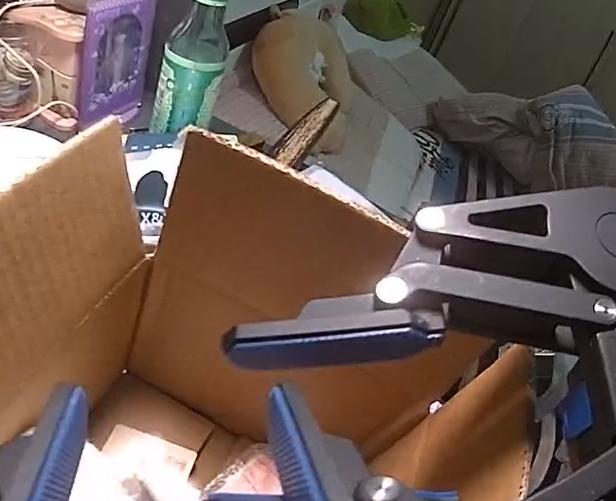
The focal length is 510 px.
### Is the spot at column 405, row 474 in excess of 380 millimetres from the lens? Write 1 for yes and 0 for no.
0

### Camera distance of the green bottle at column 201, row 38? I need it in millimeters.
The depth is 347 millimetres.

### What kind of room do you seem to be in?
A cluttered bedroom

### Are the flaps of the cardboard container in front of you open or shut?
The flaps are open.

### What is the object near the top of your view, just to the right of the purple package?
A green bottle

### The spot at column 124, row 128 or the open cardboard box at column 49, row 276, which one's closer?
I'd say the open cardboard box at column 49, row 276.

